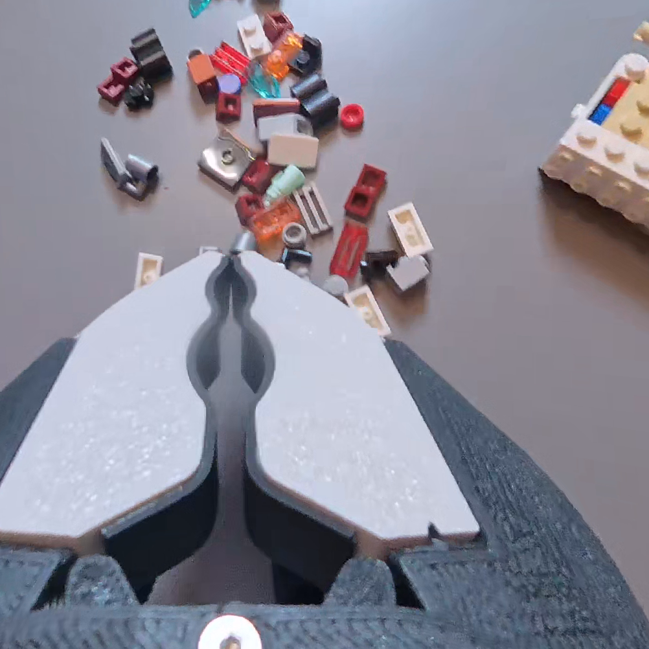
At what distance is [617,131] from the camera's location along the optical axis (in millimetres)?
158

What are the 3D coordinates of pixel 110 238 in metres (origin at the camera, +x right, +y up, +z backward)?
(-0.077, 0.031, -0.172)

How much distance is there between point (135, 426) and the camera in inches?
2.97

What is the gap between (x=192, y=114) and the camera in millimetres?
179

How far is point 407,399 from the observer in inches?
3.48

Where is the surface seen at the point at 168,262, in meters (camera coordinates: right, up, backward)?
(-0.055, 0.022, -0.171)

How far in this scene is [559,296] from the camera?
170mm

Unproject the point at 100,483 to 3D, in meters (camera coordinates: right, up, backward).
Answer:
(-0.030, -0.021, -0.067)

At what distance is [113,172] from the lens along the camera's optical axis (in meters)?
0.17

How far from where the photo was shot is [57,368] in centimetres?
8.3

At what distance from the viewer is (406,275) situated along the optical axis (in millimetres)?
164

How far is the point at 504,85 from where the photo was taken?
0.18m
